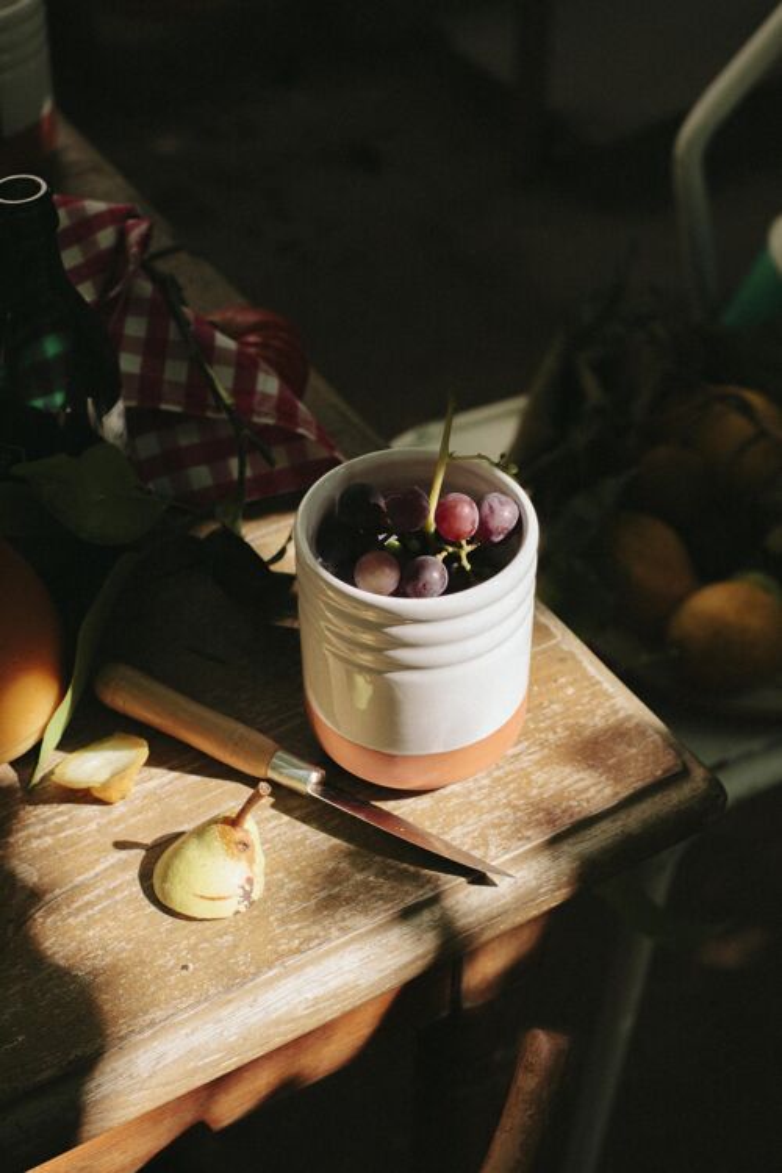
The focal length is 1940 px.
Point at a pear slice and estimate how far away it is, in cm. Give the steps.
Location: (215, 865)
Edge pixels: (172, 909), (269, 787)
Size in the image = sqrt((269 - 172)^2 + (909 - 787)^2) = 156 px
Physical size ≈ 6.1 cm
Depth = focal length * physical size / size in the image = 1940 * 6.1 / 156 = 75.9 cm
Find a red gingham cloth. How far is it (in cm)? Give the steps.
Location: (175, 383)
Edge pixels: (57, 199), (272, 493)
Size in the image = sqrt((272 - 57)^2 + (493 - 199)^2) = 364 px
Physical size ≈ 18.1 cm
Depth = focal length * physical size / size in the image = 1940 * 18.1 / 364 = 96.5 cm
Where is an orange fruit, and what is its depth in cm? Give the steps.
Location: (648, 570)
Edge pixels: (638, 513), (657, 627)
Size in the image = sqrt((657 - 638)^2 + (627 - 513)^2) = 116 px
Physical size ≈ 6.6 cm
Depth = focal length * physical size / size in the image = 1940 * 6.6 / 116 = 110.4 cm
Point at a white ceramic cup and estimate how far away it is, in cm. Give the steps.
Location: (413, 646)
Edge pixels: (404, 449), (423, 787)
Size in the image = sqrt((423 - 404)^2 + (787 - 449)^2) = 339 px
Physical size ≈ 13.3 cm
Depth = focal length * physical size / size in the image = 1940 * 13.3 / 339 = 76.1 cm
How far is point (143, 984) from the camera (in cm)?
74.7
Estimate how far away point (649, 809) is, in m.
0.803
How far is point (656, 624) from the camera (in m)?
1.120
